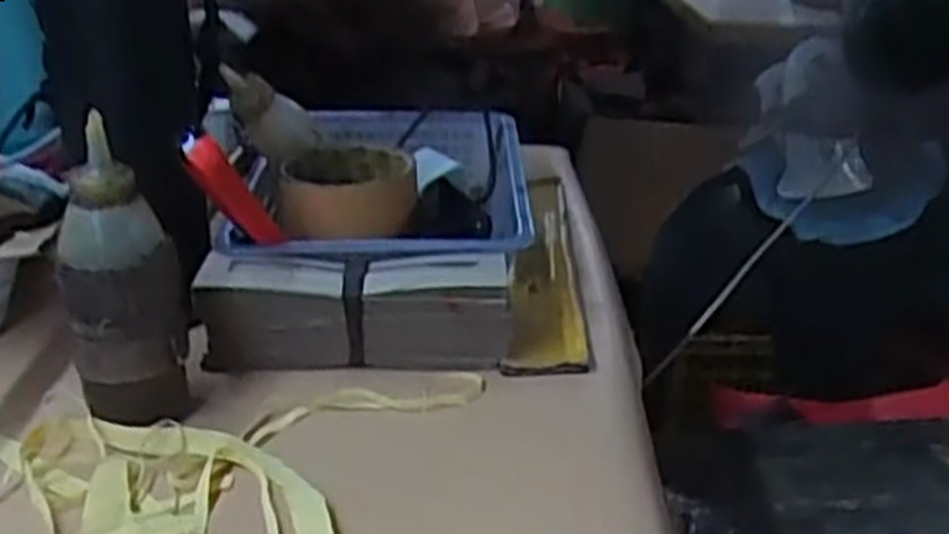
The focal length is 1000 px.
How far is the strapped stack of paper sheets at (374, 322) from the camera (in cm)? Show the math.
Edge pixels: (196, 311), (510, 311)
Physical size ~ 16.4 cm
Size in pixels = 510 - 196 = 314 px
Distance = focal length * physical size / size in pixels = 1000 * 16.4 / 314 = 52.2 cm
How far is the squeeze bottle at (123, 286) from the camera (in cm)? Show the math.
Edge pixels: (89, 108), (153, 421)
Physical size ~ 14.6 cm
Size in pixels = sqrt((153 - 89)**2 + (421 - 108)**2) = 319 px
Distance = focal length * physical size / size in pixels = 1000 * 14.6 / 319 = 45.8 cm
